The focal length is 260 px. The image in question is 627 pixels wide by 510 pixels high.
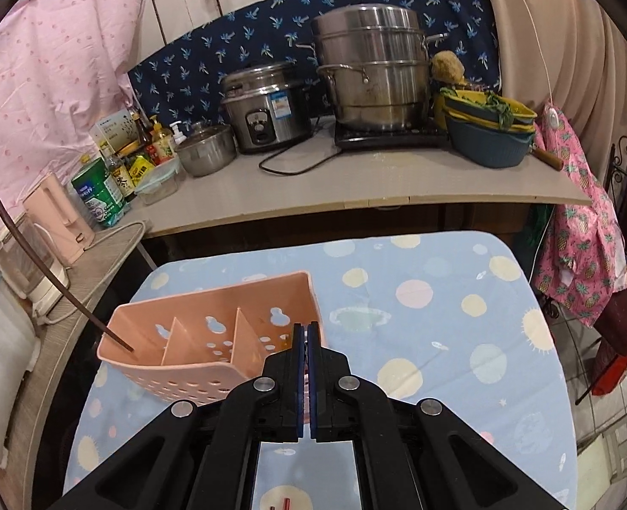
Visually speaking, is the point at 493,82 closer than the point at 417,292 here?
No

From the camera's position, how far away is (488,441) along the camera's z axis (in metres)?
0.160

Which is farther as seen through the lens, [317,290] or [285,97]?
[285,97]

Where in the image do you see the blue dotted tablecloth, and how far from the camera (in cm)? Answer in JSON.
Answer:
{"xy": [432, 321], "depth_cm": 28.1}

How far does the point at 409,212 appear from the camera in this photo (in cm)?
55.5

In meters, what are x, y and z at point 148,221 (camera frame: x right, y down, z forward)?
(-0.397, -0.085, 0.545)

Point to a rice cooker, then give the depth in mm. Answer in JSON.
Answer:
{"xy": [262, 109], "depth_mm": 626}

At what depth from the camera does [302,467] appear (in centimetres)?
18.9

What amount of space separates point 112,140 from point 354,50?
930 mm

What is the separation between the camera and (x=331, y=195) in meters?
0.476

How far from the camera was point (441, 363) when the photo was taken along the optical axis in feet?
0.788

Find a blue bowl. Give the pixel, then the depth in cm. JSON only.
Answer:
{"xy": [491, 138], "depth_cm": 41.1}

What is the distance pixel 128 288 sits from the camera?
1.725 ft

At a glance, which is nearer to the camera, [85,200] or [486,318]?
[486,318]

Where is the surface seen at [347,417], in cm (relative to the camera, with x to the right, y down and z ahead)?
(1.0, 4.7, 6.6)

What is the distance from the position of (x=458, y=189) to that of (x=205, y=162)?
2.152ft

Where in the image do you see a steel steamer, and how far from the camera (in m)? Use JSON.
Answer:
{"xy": [372, 62], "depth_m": 0.445}

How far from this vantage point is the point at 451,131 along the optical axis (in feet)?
1.692

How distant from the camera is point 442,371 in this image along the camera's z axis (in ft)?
0.762

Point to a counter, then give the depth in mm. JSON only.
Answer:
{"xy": [347, 194], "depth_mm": 470}

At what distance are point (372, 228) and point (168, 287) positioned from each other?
0.431 meters

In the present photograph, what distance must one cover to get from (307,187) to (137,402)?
484mm

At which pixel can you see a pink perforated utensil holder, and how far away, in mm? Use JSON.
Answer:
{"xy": [220, 321], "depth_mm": 208}
